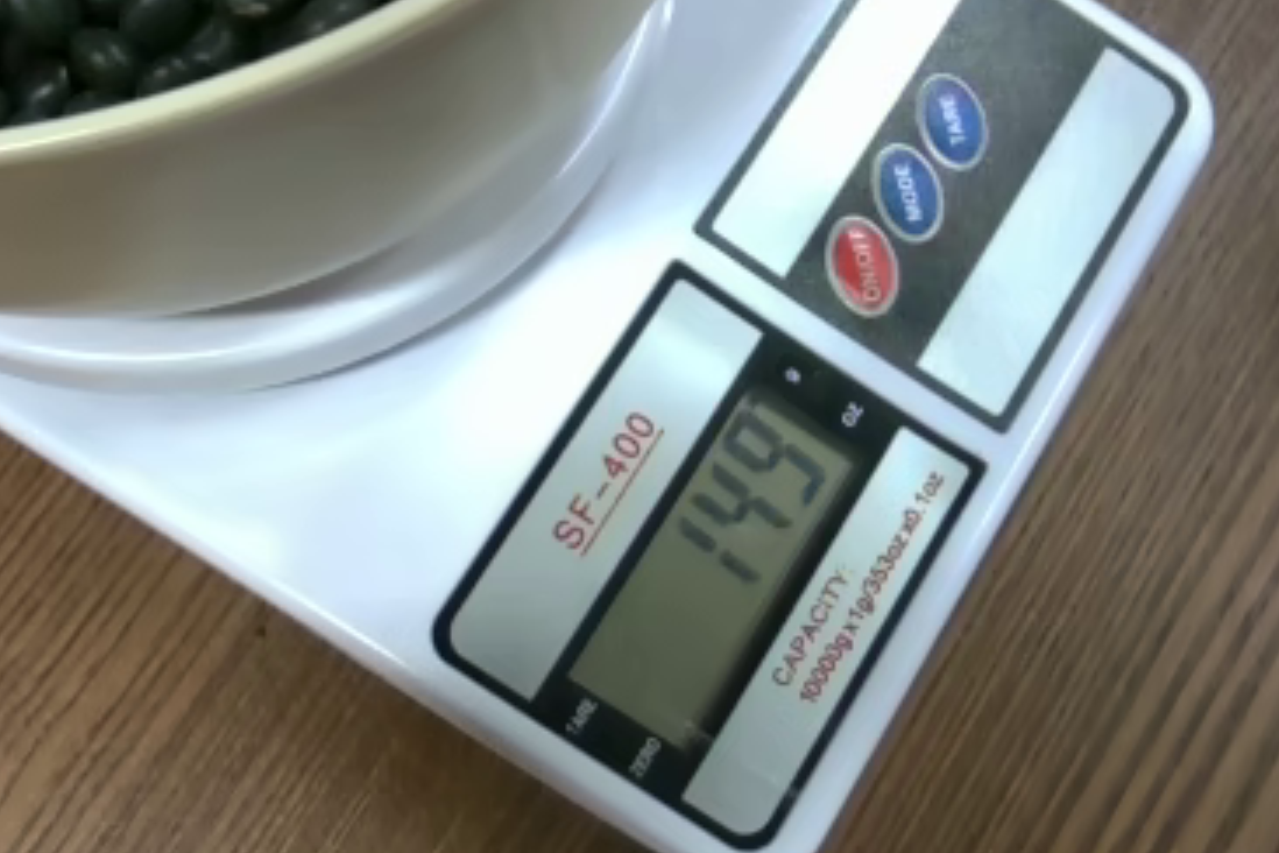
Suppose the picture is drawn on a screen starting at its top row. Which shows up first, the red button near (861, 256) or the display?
the red button
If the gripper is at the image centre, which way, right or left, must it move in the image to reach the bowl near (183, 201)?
left
